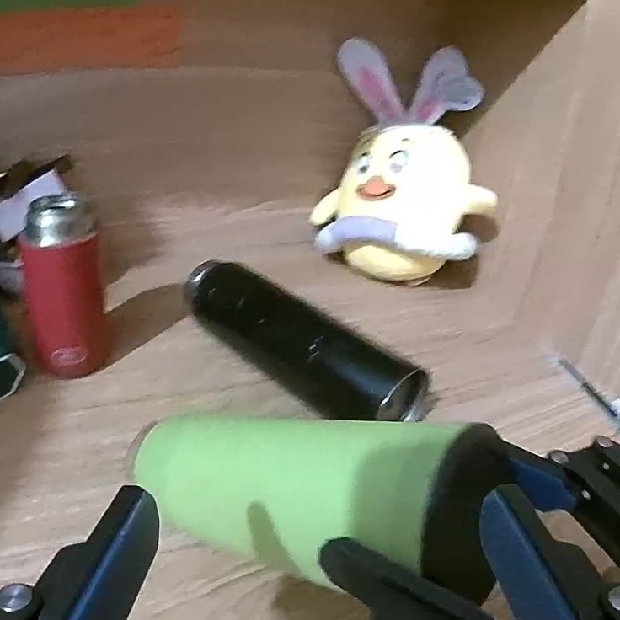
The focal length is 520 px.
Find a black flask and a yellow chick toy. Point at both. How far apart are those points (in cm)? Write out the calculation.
Black flask: pixel (305, 345), depth ≈ 34.8 cm
Yellow chick toy: pixel (402, 211), depth ≈ 50.0 cm
Difference in the image plane ≈ 16.7 cm
Depth difference = 50.0 - 34.8 = 15.2 cm
Total distance = sqrt(difference in the image plane^2 + depth difference^2) = sqrt(16.7^2 + 15.2^2) = 22.6 cm
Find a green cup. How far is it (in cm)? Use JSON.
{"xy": [296, 501], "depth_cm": 17.1}
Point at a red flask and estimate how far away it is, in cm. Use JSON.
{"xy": [65, 299], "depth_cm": 32.1}
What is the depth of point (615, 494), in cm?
16.2
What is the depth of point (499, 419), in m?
0.387
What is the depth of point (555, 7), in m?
0.391
